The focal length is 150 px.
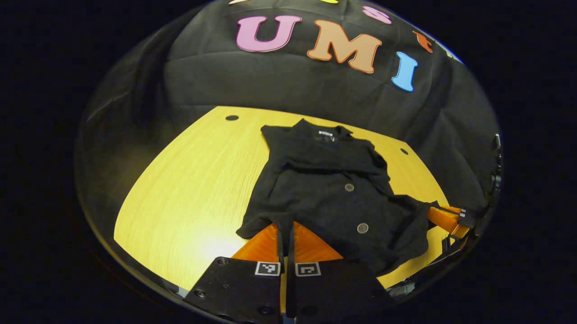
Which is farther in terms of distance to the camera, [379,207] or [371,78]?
[371,78]

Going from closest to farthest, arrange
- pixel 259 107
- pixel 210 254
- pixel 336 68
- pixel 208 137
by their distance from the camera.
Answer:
pixel 210 254 < pixel 208 137 < pixel 336 68 < pixel 259 107

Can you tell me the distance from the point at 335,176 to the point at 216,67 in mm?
784

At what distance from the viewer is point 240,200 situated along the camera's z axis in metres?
0.244

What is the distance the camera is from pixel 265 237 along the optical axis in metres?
0.106

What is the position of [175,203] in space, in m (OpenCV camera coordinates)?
(-0.217, 0.086, 0.200)

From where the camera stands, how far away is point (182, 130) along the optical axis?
2.464 ft

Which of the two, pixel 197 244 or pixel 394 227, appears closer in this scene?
pixel 197 244

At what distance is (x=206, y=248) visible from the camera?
0.157 metres

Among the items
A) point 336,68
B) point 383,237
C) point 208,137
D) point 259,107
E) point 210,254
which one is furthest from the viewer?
point 259,107

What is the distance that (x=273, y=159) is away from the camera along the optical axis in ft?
1.053

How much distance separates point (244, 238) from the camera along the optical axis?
0.182 m

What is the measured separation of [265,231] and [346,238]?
15.7 cm

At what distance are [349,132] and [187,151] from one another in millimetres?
522

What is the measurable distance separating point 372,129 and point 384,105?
0.185 meters

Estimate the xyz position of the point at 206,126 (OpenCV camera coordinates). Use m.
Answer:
(-0.290, -0.151, 0.429)

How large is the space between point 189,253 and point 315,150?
14.26 inches

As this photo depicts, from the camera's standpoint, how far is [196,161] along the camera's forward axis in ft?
0.967

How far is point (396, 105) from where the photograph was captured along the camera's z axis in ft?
1.877

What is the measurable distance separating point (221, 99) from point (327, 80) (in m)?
0.548

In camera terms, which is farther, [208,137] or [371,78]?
[371,78]

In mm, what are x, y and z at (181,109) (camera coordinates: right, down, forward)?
(-669, -388, 645)

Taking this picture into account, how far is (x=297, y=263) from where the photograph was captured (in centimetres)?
7.1
